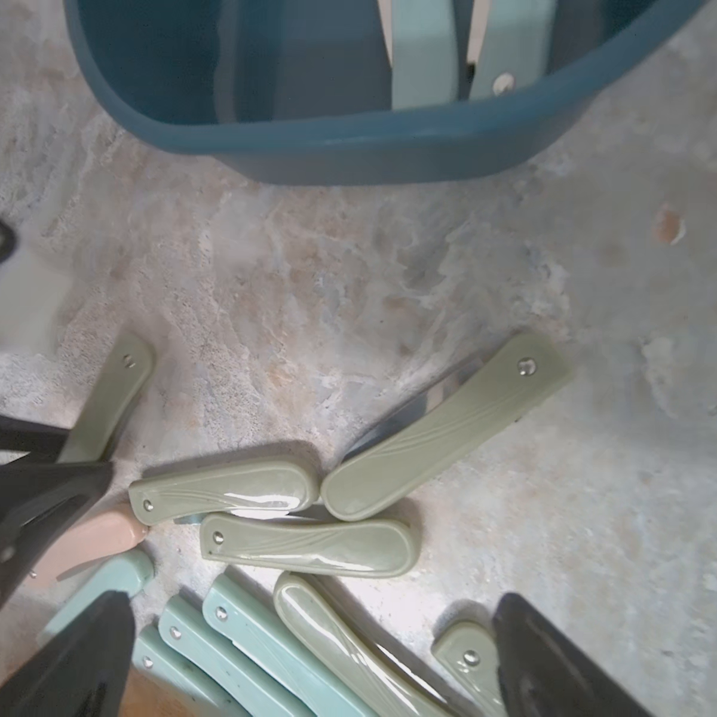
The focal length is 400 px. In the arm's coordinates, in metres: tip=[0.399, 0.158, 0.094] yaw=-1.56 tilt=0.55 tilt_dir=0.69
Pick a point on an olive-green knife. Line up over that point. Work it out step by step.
Olive-green knife: at (486, 394)
Going straight down, the gripper lands at: (374, 505)
Error right in the picture ≈ 0.040 m
Error up in the picture ≈ 0.043 m
Picture right, in the arm's axes = (cos(yaw), sin(yaw)) = (cos(-1.56), sin(-1.56)) = (0.011, -1.000)
Picture up, in the arm's axes = (-sin(yaw), cos(yaw)) = (1.000, 0.011)
Move = error right × picture right + error up × picture up = 0.040 × (0.011, -1.000) + 0.043 × (1.000, 0.011) = (0.043, -0.040) m
Goal = tip + move = (0.399, 0.158) + (0.043, -0.040) = (0.442, 0.118) m
Distance to move = √(0.043² + (-0.040)²) = 0.059 m
Lined up before moving (within 0.02 m)? 0.059 ≥ 0.02, so no
